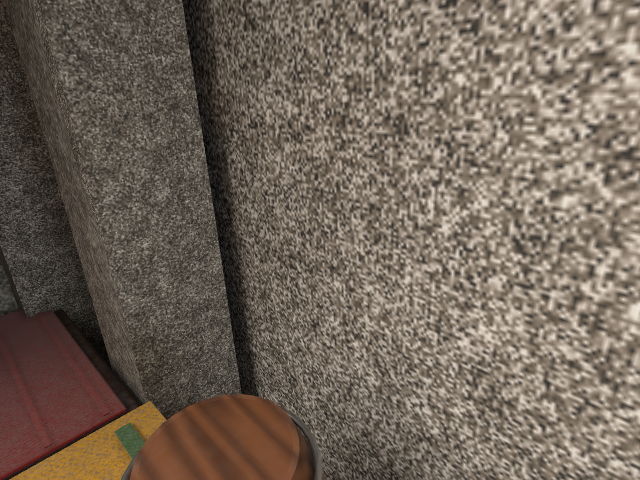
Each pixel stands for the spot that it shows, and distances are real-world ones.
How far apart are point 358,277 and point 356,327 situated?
0.586 feet

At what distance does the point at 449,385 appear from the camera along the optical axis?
1076 mm

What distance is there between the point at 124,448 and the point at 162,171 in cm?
86.0

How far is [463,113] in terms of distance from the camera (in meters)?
0.83

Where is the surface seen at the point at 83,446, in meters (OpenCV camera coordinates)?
(-0.725, 0.633, 1.254)

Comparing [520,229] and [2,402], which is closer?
[520,229]

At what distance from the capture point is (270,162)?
1340 mm

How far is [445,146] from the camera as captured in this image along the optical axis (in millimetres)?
884

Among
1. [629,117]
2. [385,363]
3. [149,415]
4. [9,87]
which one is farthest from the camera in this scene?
[9,87]

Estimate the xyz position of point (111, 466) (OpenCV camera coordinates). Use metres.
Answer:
(-0.603, 0.655, 1.183)

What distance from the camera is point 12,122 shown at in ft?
6.01

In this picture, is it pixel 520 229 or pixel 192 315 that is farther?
pixel 192 315

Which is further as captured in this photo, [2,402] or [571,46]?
[2,402]

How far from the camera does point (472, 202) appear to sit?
0.88 meters

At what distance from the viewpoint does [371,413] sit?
4.435ft

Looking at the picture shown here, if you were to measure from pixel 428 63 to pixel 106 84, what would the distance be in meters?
0.88

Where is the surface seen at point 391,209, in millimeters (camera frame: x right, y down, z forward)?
(182, -78, 1040)

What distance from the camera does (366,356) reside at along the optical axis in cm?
128.3

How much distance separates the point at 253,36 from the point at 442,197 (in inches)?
29.76

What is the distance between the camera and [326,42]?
3.382 feet

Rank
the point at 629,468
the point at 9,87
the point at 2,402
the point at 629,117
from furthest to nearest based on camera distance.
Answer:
1. the point at 9,87
2. the point at 2,402
3. the point at 629,468
4. the point at 629,117

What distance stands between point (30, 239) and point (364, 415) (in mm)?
1770

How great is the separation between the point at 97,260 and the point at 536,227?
1.30 m
